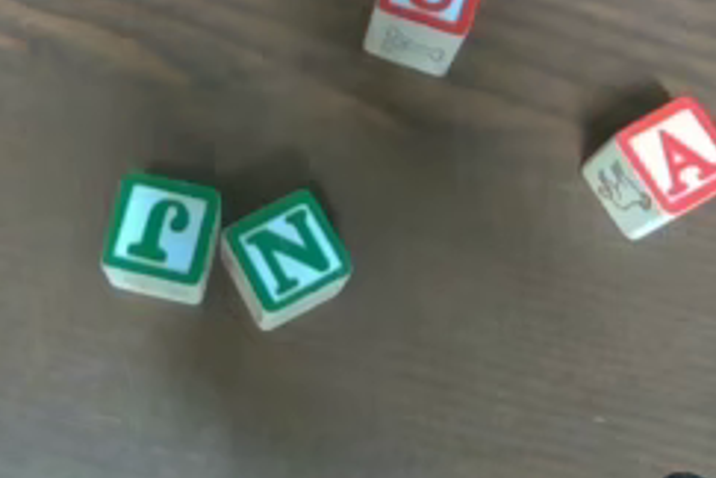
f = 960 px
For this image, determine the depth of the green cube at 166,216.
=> 28.2 centimeters
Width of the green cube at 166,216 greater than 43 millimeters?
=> no
